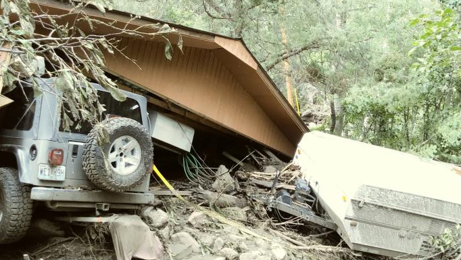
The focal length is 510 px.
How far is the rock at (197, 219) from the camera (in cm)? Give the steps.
Edges: (187, 221), (207, 221)
True span ~ 33.4 cm
Apparent span = 207 - 187 = 20 px
Distance from the camera = focal length * true span / apparent span = 510 * 33.4 / 20 = 851.7 cm
